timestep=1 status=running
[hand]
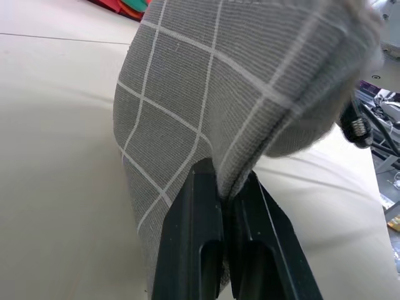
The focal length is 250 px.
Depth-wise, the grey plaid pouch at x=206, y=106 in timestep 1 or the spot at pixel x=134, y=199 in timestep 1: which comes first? grey plaid pouch at x=206, y=106 in timestep 1
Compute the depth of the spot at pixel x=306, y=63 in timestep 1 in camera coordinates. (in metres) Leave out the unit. 0.059
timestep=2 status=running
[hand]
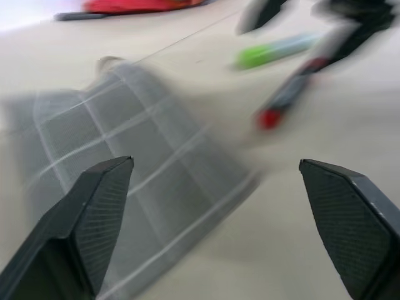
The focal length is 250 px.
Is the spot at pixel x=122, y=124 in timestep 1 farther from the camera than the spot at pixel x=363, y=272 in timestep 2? Yes
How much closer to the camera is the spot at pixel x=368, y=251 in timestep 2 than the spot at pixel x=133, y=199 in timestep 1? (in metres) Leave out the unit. 0.067
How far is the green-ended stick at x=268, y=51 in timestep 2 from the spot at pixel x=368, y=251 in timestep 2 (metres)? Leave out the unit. 0.277
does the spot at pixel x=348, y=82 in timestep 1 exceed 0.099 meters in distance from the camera No
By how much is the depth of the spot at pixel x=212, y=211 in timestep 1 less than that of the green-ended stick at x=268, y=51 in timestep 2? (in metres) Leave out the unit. 0.233
